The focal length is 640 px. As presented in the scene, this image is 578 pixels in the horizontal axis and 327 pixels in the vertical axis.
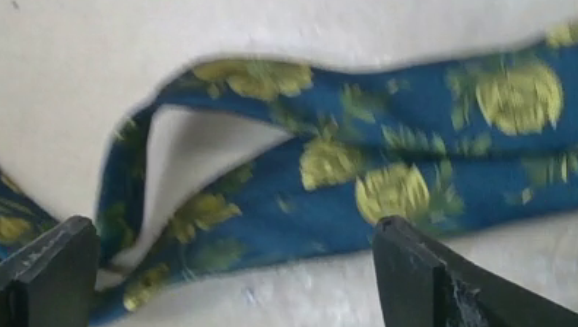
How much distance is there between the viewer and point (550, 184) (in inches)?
7.76

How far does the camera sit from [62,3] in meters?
0.284

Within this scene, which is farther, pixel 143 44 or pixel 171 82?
pixel 143 44

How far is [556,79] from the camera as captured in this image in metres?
0.192

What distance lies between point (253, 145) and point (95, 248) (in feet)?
0.363

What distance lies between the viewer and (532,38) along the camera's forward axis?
0.205m

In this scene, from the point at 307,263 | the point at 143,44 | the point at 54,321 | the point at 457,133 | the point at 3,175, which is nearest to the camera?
the point at 54,321

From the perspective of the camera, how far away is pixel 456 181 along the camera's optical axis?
8.15 inches

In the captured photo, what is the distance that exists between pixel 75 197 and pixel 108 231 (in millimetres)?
52

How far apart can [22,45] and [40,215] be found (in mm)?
82

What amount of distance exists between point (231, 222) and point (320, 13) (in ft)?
0.271

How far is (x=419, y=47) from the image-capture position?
220mm

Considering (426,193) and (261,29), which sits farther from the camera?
(261,29)

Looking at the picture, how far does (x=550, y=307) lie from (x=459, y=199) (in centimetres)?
11.4

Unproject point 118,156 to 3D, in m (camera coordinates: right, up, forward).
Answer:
(-0.064, 0.002, 0.233)

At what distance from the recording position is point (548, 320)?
0.287 ft

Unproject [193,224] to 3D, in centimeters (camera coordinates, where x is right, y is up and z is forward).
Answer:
(-3.6, -2.3, 23.7)

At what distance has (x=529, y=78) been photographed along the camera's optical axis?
19.5 centimetres

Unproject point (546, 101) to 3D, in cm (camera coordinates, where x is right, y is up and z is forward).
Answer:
(7.5, 1.8, 19.2)

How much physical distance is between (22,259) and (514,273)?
160mm

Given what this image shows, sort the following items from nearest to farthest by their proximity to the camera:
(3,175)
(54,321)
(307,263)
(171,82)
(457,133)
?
(54,321), (457,133), (171,82), (307,263), (3,175)

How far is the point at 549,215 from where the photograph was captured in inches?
8.13

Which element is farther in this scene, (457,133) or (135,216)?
(135,216)
